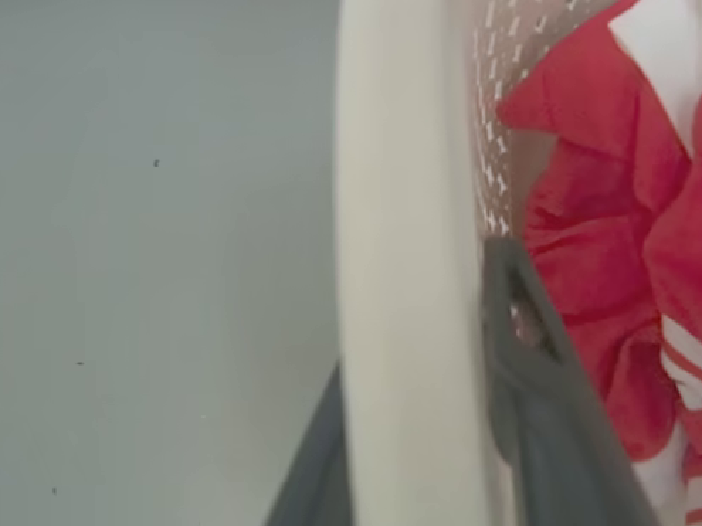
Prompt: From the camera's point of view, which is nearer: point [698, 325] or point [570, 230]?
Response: Point [698, 325].

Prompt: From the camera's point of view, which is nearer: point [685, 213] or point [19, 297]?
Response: Point [685, 213].

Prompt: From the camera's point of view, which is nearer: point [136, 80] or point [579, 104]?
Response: Point [579, 104].

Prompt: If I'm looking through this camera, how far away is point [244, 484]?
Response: Approx. 22.0 cm.

